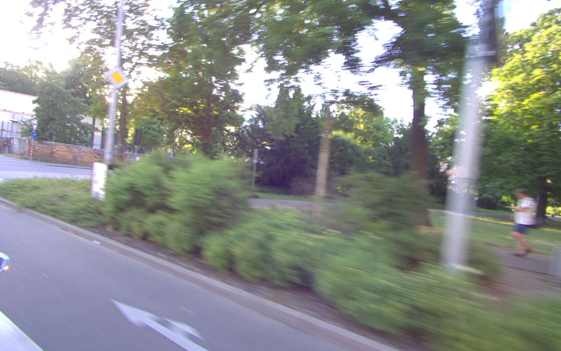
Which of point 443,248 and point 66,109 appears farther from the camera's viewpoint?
point 66,109

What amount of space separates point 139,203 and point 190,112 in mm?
16535

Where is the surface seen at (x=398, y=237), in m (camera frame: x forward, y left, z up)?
(5.34, -2.20, -1.10)

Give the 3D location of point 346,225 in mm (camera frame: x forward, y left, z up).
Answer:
(5561, -1271, -933)

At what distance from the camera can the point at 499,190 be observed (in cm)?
2630

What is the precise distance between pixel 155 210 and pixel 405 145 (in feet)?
118

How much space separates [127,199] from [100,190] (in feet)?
2.23

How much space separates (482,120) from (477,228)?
51.9 feet

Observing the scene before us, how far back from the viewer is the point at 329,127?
663cm

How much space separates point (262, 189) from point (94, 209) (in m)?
17.2

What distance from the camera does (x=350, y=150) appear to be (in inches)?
1055

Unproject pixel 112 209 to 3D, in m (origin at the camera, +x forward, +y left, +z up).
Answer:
(5.91, 3.40, -0.67)

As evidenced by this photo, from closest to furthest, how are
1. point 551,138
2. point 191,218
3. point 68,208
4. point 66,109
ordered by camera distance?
point 191,218 < point 68,208 < point 551,138 < point 66,109

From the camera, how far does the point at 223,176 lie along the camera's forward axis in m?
4.97

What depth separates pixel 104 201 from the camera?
586 cm

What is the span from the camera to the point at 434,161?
39739 millimetres

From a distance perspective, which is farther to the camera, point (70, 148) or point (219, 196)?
point (70, 148)

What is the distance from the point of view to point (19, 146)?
106 ft

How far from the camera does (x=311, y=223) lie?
18.3 feet

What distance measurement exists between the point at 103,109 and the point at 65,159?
2903 centimetres

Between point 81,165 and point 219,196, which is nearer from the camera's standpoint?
point 219,196

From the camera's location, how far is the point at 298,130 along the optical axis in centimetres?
2620

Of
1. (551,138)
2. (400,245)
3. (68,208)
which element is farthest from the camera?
(551,138)
